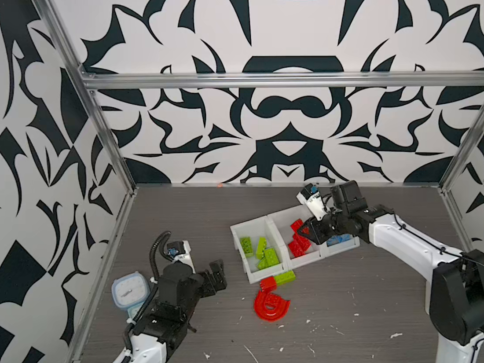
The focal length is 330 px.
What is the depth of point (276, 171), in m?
1.242
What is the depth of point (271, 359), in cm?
85.6
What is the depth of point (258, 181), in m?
1.279
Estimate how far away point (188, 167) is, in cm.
122.7
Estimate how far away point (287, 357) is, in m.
0.859
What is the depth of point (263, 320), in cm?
90.7
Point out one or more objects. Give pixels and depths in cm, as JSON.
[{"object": "lone green lego brick", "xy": [246, 241], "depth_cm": 104.4}]
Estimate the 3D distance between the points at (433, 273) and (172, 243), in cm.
52.0
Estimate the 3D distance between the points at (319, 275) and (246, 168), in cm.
48.4
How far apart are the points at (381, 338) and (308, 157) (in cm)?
64.0
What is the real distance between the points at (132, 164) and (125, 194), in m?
0.134
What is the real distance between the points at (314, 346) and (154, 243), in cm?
51.4
